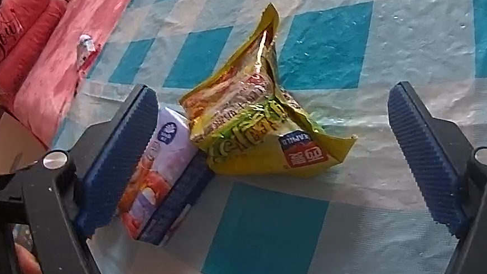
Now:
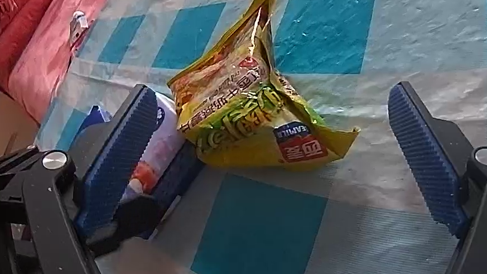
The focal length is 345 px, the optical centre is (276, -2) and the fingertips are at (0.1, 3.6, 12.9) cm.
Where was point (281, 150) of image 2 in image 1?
[285, 157]
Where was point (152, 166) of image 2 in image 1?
[164, 175]
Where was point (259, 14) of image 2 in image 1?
[265, 36]
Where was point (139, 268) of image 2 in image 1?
[151, 273]
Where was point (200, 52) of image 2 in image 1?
[210, 72]
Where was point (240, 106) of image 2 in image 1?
[248, 117]
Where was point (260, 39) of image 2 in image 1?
[266, 58]
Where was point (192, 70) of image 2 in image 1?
[203, 88]
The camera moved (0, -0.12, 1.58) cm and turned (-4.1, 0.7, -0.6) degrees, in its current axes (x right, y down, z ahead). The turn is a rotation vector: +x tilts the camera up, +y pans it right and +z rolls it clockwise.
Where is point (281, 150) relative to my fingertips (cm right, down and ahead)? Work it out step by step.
In image 1: (285, 157)
Lens distortion: significant, but it mostly cancels in the depth
With the camera's turn undone = (285, 157) rotated by (4.1, -0.7, 0.6) degrees = (279, 128)
Disparity in y = 128 - 150 = -22 px
Pixels from centre = 128 - (-2) = 130 px
Depth = (focal length · move down - pixels from centre · move ahead) / disparity = (345 · (-0.12) - 130 · 1.58) / (-22) = (-41.4 - 205.4) / (-22) = -246.8 / (-22) = 11.2 cm
Right of the camera ≈ 0.2 cm
Down from the camera ≈ 5.3 cm
From the fingertips = (right, down, depth) - fingertips = (0.2, 5.3, 11.2) - (0.1, 3.6, 12.9) = (0.1, 1.7, -1.7) cm
Would closing now pinch that exact spot? maybe
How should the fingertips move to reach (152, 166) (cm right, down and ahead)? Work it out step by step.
In image 1: (164, 175)
Lens distortion: too large to triangulate
Depth by eye ≈ 14.7 cm
Right of the camera ≈ -6.1 cm
Down from the camera ≈ 8.2 cm
From the fingertips = (right, down, depth) - fingertips = (-6.1, 8.2, 14.7) - (0.1, 3.6, 12.9) = (-6.2, 4.6, 1.8) cm
Would closing now pinch that exact spot? no
